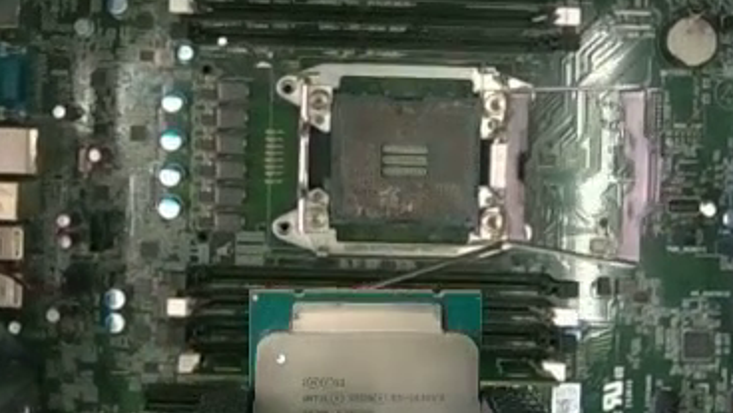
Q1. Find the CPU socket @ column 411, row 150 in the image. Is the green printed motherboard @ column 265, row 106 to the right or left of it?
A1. Left.

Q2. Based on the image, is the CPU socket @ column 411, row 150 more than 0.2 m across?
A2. No.

